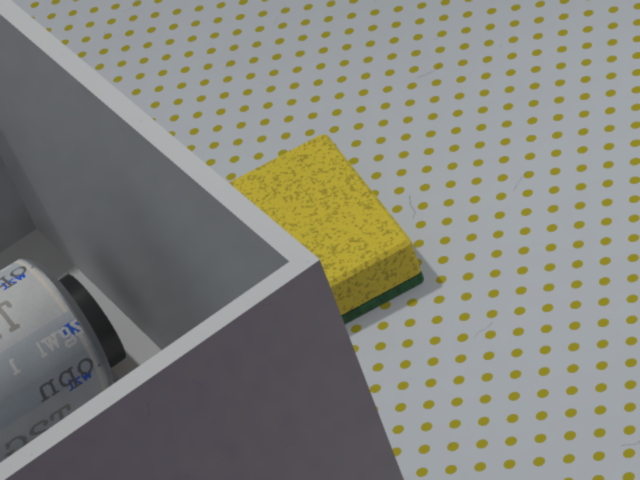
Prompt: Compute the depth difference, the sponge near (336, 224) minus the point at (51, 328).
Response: 16.4 centimeters

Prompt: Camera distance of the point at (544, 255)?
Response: 117.3 centimeters

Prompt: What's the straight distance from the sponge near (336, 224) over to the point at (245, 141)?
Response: 13.2 centimeters

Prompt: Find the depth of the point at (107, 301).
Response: 123.2 centimeters

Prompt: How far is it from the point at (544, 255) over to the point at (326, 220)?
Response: 11.0 centimeters

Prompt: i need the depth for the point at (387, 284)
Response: 117.2 centimeters

